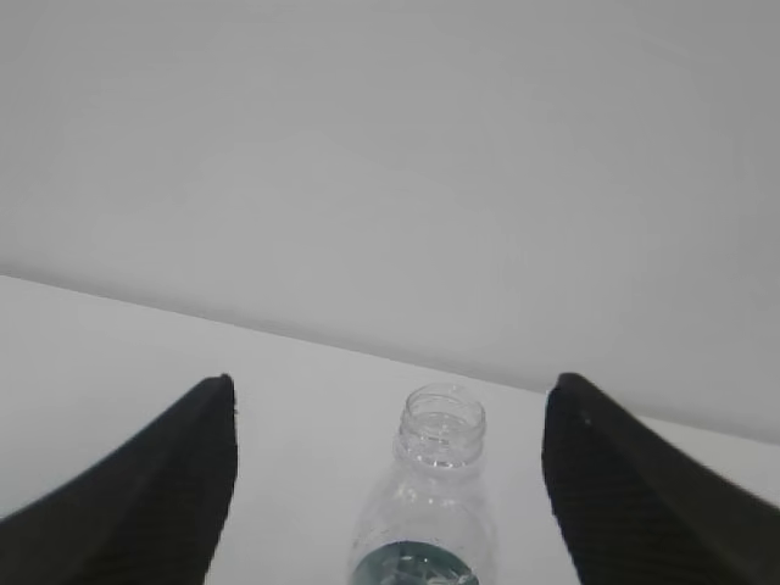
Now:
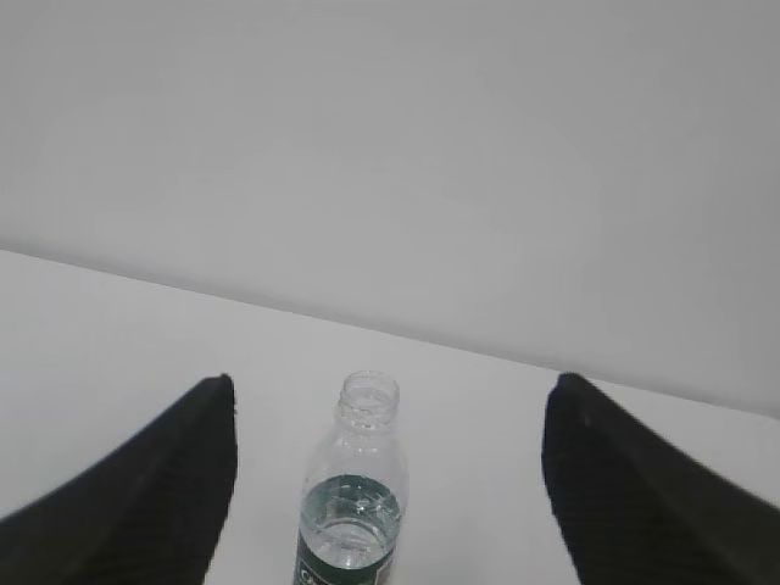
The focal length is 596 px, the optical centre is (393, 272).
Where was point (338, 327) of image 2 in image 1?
[390, 365]
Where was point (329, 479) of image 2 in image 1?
[385, 546]
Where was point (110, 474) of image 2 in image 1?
on the gripper
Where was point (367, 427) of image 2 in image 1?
[441, 465]
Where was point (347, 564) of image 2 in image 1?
out of view
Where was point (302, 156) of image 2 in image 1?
[351, 166]
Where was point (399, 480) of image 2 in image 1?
[485, 550]
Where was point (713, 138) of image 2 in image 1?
out of view
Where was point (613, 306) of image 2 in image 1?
[727, 339]
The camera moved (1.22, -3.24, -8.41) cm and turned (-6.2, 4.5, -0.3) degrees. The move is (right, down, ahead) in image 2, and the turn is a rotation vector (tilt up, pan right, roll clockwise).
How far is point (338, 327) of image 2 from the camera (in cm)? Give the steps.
In image 1: (390, 365)
Lens distortion: small
With the camera's turn undone = (390, 365) rotated by (6.2, -4.5, 0.3) degrees = (343, 300)
Shift in y = 300 - 327 = -27 px
Pixels from centre = 300 - 272 = 28 px
Depth = (focal length × move down - pixels from centre × move ahead) / shift = (596 × (-3.24) - 28 × (-8.41)) / (-27) = (-1931.04 - (-235.48)) / (-27) = -1695.56 / (-27) = 62.8 cm
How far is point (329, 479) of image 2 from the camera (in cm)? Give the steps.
In image 1: (385, 546)
Lens distortion: small
With the camera's turn undone = (385, 546) rotated by (6.2, -4.5, 0.3) degrees = (338, 472)
Shift in x = 338 - 329 = 9 px, too small to triangulate
Depth by eye ≈ 30.3 cm
